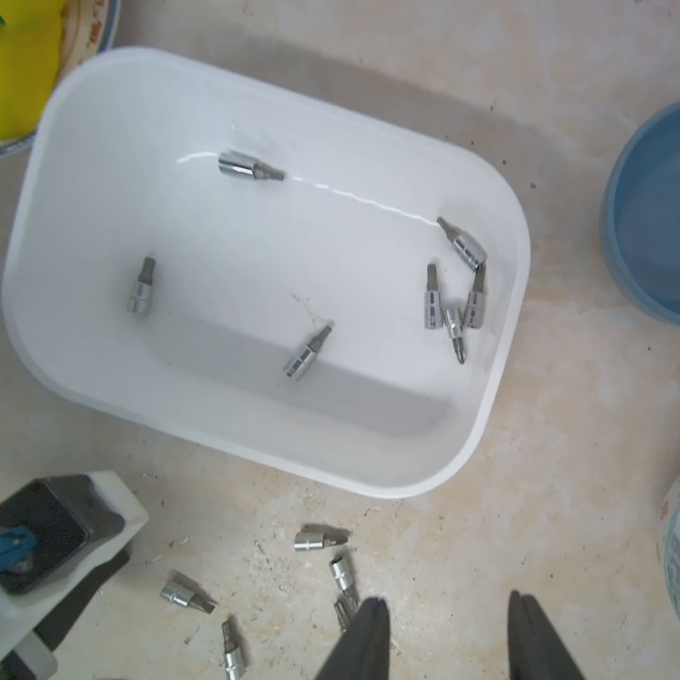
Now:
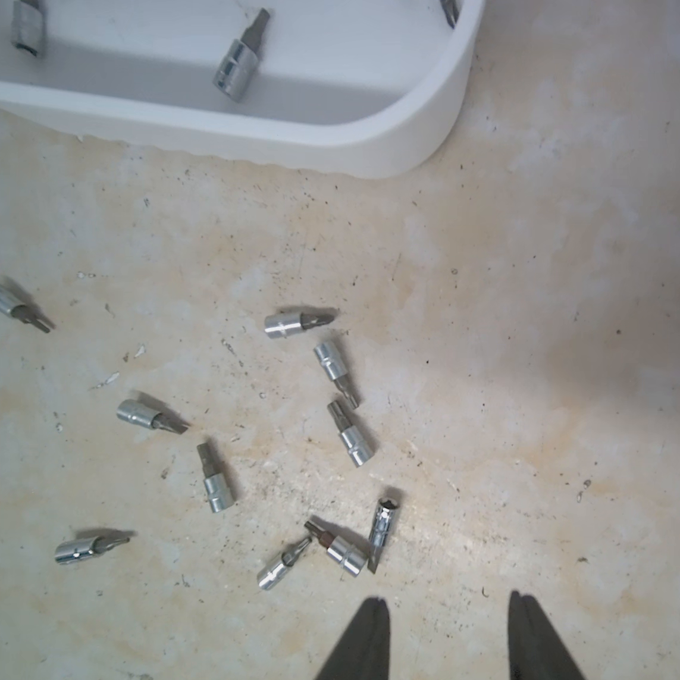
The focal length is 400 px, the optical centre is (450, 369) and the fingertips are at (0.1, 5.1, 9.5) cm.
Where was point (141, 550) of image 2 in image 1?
out of view
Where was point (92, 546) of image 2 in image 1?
out of view
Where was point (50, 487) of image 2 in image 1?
[83, 640]
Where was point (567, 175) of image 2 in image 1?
[526, 465]
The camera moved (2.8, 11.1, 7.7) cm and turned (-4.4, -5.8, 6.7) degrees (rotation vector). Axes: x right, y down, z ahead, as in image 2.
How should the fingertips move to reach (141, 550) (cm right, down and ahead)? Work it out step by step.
In image 1: out of view, so can't triangulate
Estimated depth ≈ 22.4 cm
Right of the camera ≈ -17.3 cm
Down from the camera ≈ 9.4 cm
Offset = (right, down, depth) - fingertips = (-17.3, 9.4, 22.4) - (0.1, 5.1, 9.5) = (-17.4, 4.3, 12.9) cm
Would the fingertips close on that exact spot? no
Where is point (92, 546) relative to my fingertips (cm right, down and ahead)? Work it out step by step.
In image 1: out of view, so can't triangulate
Estimated depth ≈ 21.9 cm
Right of the camera ≈ -19.6 cm
Down from the camera ≈ 9.0 cm
Offset = (right, down, depth) - fingertips = (-19.6, 9.0, 21.9) - (0.1, 5.1, 9.5) = (-19.7, 3.9, 12.4) cm
Would the fingertips close on that exact spot? no
